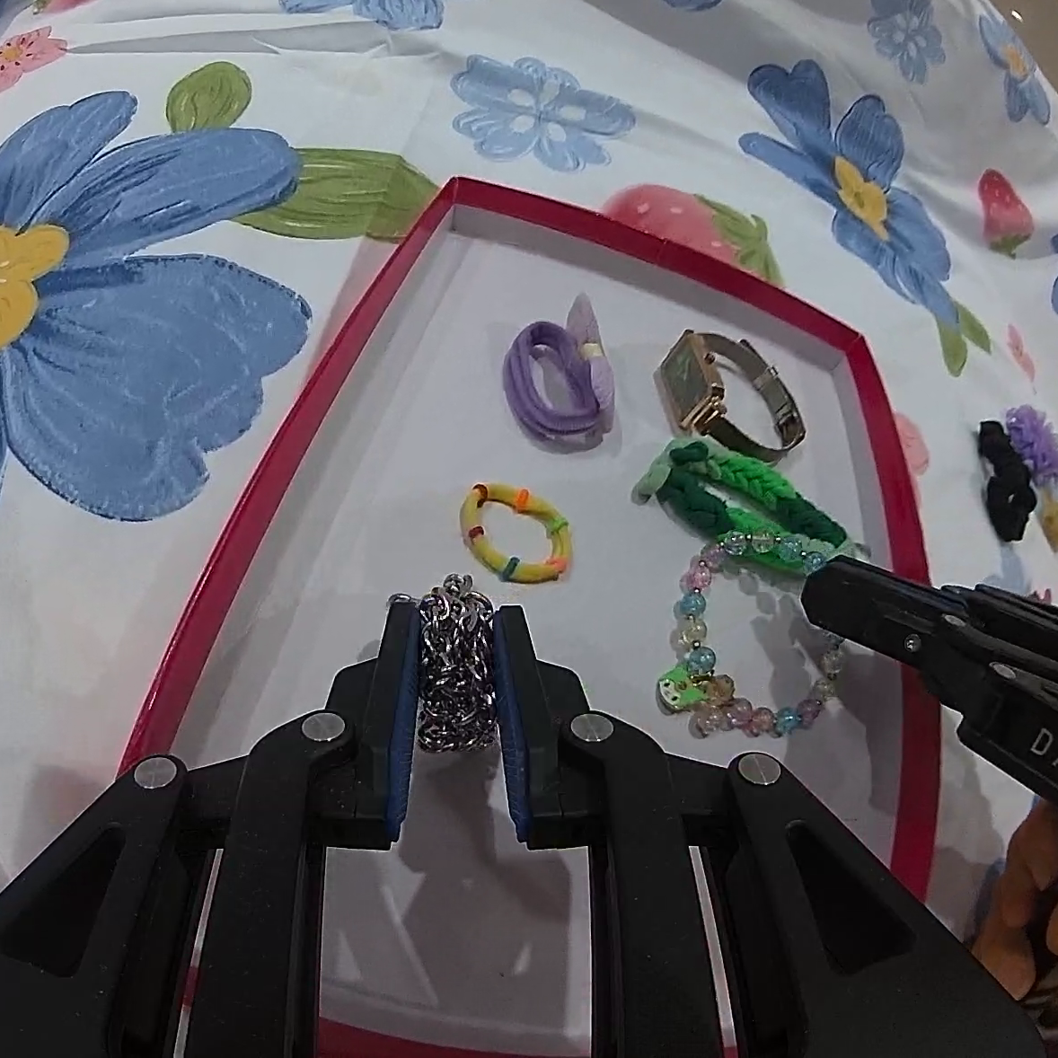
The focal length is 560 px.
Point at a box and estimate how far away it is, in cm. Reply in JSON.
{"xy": [265, 466], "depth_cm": 12.9}
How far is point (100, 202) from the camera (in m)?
0.180
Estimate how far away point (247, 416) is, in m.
0.156
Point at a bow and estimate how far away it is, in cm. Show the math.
Location: (557, 381)
Endpoints: (506, 397), (609, 364)
Size in the image = √((609 − 506)² + (397 − 364)²) = 108 px
True size ≈ 3.7 cm
Depth = focal length × true size ÷ size in the image = 560 × 3.7 ÷ 108 = 19.2 cm
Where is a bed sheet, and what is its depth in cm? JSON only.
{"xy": [31, 565], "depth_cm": 11.4}
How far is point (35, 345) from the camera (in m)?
0.147
